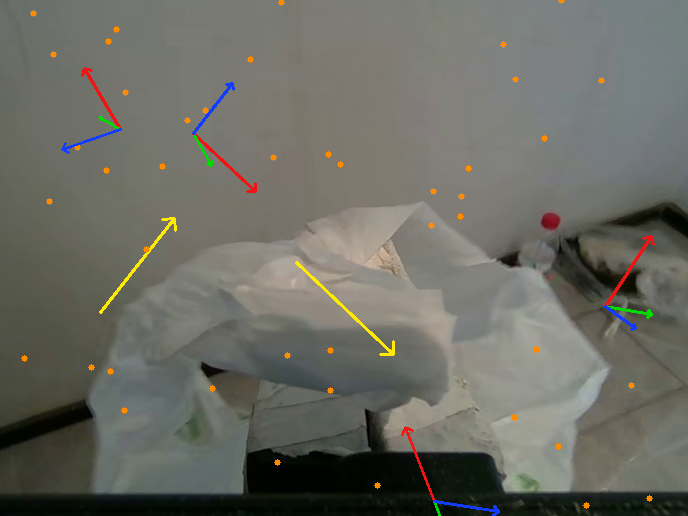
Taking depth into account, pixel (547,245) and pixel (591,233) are 21.8 centimetres apart.
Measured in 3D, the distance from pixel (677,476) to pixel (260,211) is 78.4 centimetres.
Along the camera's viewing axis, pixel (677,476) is 77.2 centimetres out.
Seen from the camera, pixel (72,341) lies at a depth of 71.6 centimetres.
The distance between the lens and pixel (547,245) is 95.0 centimetres.
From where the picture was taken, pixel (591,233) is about 109.7 centimetres away.
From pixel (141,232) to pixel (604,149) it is 90.7 centimetres.
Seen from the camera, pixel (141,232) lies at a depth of 64.5 centimetres.
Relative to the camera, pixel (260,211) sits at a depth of 71.4 centimetres.
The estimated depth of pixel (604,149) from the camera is 98.3 centimetres.
